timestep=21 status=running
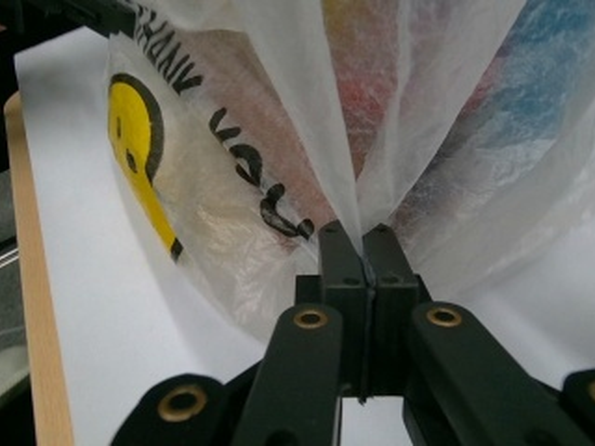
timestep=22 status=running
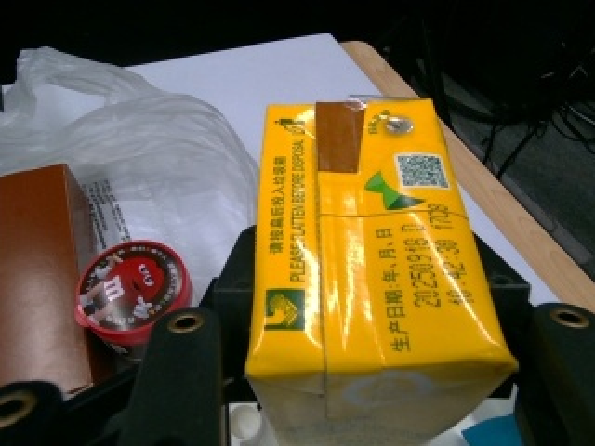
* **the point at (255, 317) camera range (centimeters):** 6.9
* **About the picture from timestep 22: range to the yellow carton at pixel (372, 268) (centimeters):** 7.0
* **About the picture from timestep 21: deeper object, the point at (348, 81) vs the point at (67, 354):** point at (67, 354)
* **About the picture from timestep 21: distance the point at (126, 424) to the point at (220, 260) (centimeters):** 11.4
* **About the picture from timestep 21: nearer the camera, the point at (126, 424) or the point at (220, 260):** point at (126, 424)
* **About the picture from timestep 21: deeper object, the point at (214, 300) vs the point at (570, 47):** point at (214, 300)
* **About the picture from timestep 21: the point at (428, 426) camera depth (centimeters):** 6.7
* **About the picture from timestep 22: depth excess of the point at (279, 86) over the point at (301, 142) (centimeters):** 40.7
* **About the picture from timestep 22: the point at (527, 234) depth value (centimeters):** 40.7
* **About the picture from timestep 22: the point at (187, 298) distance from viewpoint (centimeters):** 25.4
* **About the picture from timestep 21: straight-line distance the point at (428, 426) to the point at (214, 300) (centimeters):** 12.9
